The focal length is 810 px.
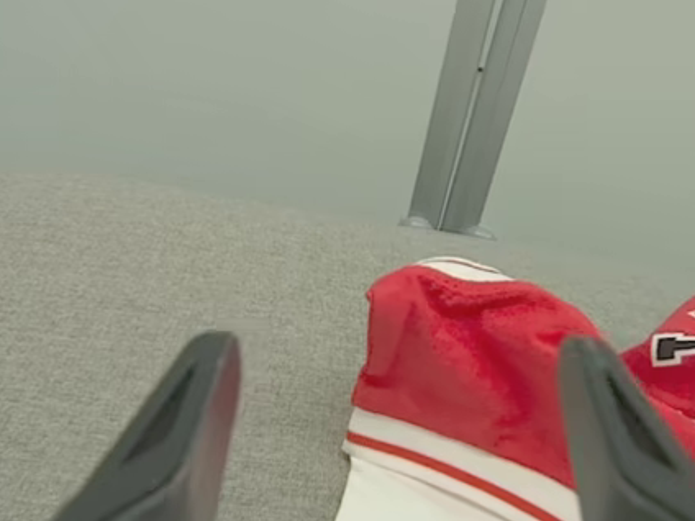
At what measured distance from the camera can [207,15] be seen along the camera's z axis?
714 millimetres

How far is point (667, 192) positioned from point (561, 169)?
0.355ft

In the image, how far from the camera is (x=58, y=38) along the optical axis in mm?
726

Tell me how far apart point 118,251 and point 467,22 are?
17.57 inches

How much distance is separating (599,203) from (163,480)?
2.484ft

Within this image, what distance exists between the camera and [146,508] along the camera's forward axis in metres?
0.074

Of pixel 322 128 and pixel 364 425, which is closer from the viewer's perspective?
pixel 364 425

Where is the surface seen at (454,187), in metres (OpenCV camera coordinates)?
(0.104, -0.071, 0.780)

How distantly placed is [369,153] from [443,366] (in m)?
0.531

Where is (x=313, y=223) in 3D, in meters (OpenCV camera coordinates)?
(-0.019, -0.021, 0.454)

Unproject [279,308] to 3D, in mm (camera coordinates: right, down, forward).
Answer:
(-29, 21, 348)

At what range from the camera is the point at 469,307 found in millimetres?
256

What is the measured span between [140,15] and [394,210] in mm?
289

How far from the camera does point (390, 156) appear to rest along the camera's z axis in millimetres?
767

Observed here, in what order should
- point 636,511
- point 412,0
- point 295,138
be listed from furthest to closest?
point 295,138 → point 412,0 → point 636,511

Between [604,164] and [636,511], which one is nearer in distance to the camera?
[636,511]

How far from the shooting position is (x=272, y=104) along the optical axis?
29.41 inches

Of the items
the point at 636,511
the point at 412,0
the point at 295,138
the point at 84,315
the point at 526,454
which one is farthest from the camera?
the point at 295,138

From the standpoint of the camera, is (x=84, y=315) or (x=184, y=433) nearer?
(x=184, y=433)

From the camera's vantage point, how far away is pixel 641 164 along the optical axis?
0.762 metres

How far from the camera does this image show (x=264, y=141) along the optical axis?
763mm

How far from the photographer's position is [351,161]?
0.770m

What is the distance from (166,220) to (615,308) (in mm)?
235
